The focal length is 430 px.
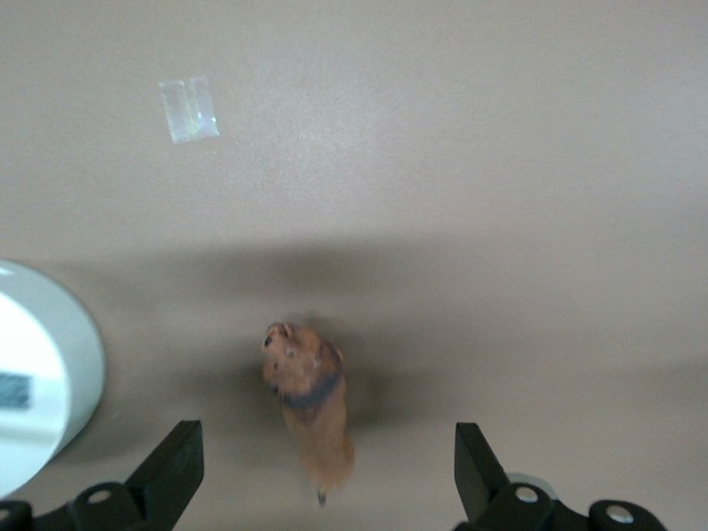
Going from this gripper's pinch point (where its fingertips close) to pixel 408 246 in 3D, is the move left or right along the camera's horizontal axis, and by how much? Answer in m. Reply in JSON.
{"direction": "right", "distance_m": 0.040}

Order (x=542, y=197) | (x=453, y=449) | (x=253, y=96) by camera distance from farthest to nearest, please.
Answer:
(x=453, y=449), (x=542, y=197), (x=253, y=96)

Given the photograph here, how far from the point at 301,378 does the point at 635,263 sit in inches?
8.46

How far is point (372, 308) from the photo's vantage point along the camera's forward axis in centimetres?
24.9

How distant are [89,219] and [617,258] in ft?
0.994

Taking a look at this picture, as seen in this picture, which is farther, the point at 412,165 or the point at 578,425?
the point at 578,425

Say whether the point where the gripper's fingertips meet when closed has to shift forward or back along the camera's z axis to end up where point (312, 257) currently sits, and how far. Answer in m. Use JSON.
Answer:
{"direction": "forward", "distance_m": 0.076}

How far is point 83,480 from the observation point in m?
0.248

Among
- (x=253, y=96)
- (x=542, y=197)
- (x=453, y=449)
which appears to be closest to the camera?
(x=253, y=96)

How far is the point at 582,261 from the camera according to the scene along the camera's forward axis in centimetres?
25.7

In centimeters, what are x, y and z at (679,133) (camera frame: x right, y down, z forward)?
(19.0, -8.1, 25.0)

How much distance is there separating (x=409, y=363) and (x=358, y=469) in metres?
0.075

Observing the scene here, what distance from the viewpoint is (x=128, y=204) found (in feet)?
0.738

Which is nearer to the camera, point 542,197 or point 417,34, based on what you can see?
point 417,34

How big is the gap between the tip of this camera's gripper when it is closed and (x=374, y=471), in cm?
12.3

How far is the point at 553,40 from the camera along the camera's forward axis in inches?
9.18

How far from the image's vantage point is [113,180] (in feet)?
0.728

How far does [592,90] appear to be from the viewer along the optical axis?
24.0 centimetres

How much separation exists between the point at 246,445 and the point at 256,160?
0.166 metres

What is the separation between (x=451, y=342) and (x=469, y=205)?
8.2 centimetres

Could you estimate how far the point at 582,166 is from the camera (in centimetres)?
24.7

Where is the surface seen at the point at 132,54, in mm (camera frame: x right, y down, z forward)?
(-113, -108, 213)

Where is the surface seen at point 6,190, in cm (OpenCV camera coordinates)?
(-18.0, -4.1, 21.7)

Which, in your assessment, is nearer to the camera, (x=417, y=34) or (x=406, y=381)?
(x=417, y=34)

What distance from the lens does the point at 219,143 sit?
224mm

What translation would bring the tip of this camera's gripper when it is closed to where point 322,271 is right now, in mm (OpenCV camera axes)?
(-9, -62, 78)

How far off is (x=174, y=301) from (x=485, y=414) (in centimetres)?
19.8
